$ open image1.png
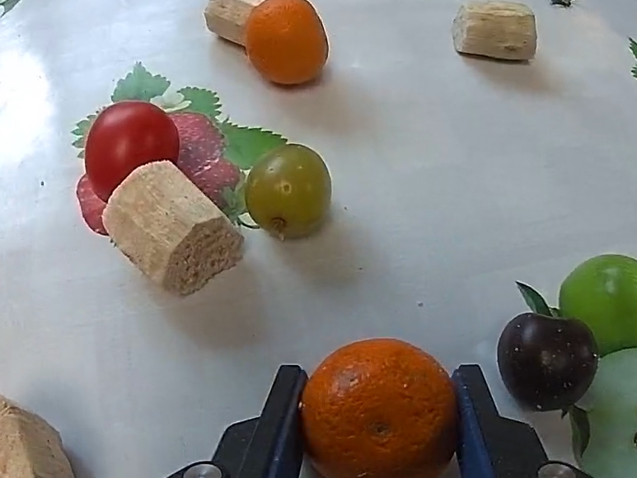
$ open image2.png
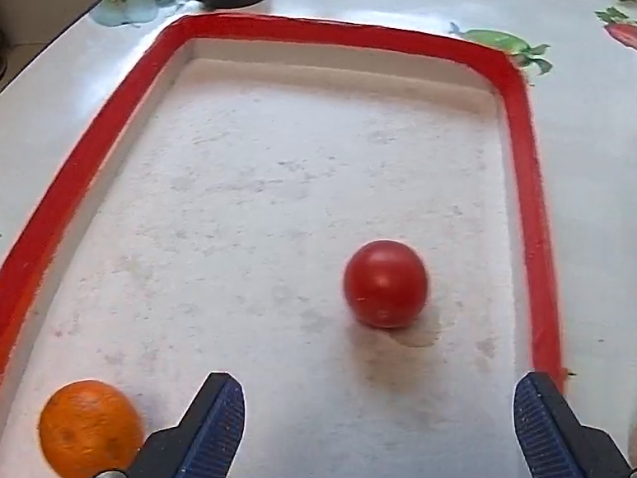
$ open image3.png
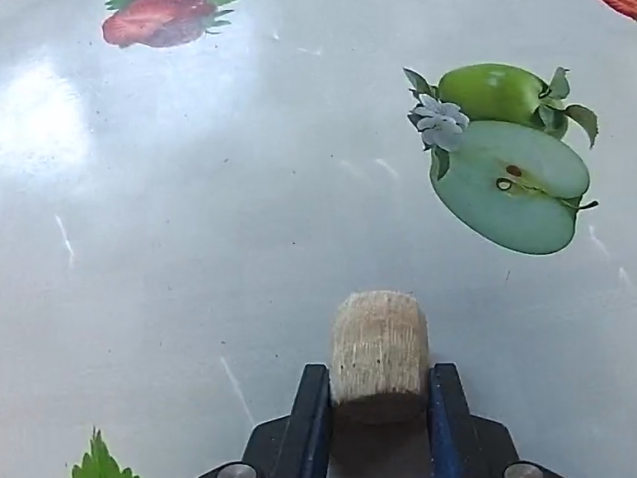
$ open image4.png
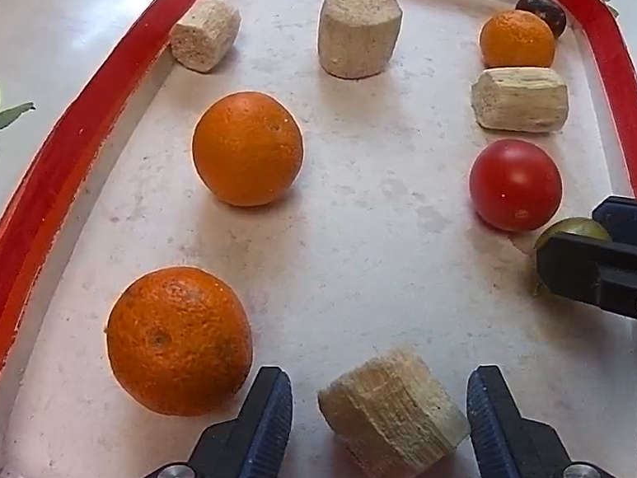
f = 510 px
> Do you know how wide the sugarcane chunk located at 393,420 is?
Close to 1.1 inches.
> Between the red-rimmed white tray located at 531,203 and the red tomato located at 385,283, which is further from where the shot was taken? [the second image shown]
The red-rimmed white tray is more distant.
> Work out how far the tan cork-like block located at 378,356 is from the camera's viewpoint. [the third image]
Somewhere near 4.3 inches.
